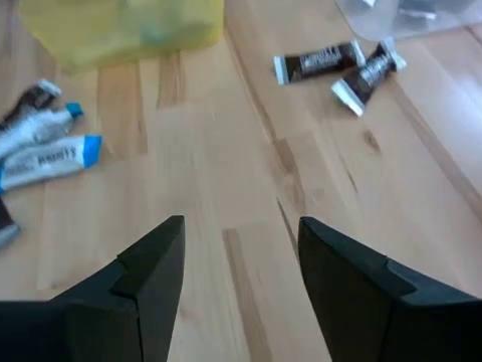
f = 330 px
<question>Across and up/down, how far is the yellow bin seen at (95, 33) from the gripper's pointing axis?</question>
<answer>124 mm to the left; 77 mm up</answer>
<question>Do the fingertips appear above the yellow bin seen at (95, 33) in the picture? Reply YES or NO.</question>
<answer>NO</answer>
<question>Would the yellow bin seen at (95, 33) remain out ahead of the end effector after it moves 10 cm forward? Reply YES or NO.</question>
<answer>YES</answer>
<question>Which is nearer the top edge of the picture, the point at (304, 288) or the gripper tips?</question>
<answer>the gripper tips</answer>
